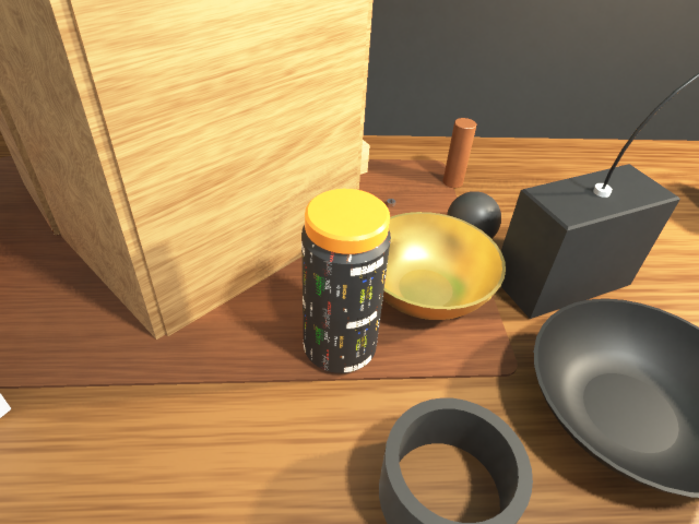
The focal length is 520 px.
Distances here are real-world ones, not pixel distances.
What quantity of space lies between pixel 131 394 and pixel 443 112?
2.407 feet

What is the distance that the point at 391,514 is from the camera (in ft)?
1.104

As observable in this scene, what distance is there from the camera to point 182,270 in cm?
42.6

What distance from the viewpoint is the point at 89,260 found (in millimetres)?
499

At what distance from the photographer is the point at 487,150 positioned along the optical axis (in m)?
0.722

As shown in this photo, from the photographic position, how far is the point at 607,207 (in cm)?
44.1

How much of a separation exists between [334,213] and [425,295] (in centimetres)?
18.1

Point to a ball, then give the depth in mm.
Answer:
(477, 212), 525 mm

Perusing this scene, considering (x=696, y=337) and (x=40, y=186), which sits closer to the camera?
(x=696, y=337)

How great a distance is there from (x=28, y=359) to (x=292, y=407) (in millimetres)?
221

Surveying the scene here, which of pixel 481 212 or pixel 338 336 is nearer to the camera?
pixel 338 336

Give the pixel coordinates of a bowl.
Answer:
[626, 389]

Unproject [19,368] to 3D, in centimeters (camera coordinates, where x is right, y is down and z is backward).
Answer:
(-26.7, 8.6, -42.2)

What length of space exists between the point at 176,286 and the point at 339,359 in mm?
147

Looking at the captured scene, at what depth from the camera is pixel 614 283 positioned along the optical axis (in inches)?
20.23

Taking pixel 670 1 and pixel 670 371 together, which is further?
pixel 670 1

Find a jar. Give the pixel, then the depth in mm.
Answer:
(343,277), 354 mm

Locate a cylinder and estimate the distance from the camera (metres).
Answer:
(459, 152), 0.610 metres

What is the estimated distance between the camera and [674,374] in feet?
1.442

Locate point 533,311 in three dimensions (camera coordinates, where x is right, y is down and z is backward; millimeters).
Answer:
(170, 46, -483)

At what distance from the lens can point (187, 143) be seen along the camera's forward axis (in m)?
0.367
